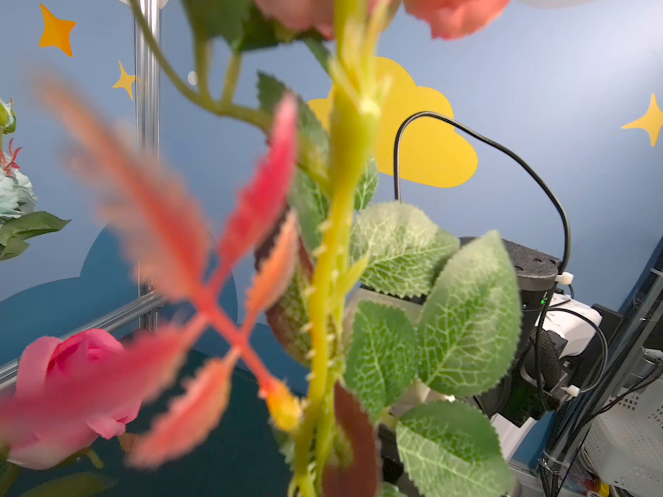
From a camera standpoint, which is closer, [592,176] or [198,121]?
[592,176]

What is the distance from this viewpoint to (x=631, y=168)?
0.58m

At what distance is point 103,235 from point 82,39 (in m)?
0.32

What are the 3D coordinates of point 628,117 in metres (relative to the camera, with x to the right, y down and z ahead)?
(0.454, -0.186, 0.563)

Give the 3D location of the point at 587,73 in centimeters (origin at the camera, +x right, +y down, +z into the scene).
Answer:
(38.9, -24.7, 56.0)

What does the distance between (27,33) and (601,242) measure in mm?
960

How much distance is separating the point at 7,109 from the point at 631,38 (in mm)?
768

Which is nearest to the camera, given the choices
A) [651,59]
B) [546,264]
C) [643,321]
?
[546,264]

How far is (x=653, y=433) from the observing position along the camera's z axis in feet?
2.42

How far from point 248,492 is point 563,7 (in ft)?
2.79

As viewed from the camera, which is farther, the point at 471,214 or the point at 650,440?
the point at 650,440

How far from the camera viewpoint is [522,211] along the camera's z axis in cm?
62.9

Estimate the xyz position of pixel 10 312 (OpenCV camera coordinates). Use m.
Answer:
(-0.543, 0.101, 0.538)

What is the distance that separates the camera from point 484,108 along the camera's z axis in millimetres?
599

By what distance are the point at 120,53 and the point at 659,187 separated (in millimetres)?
950

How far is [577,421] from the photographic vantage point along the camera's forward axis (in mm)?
665

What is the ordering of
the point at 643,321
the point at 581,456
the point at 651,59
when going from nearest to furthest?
the point at 651,59 → the point at 643,321 → the point at 581,456

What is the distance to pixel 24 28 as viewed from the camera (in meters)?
0.49

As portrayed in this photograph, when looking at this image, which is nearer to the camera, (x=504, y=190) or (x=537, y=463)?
(x=504, y=190)

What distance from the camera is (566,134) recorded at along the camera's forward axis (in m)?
0.58

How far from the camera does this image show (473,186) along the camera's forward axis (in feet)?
2.08

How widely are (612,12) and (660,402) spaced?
775 mm

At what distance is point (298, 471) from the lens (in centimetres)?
7.6
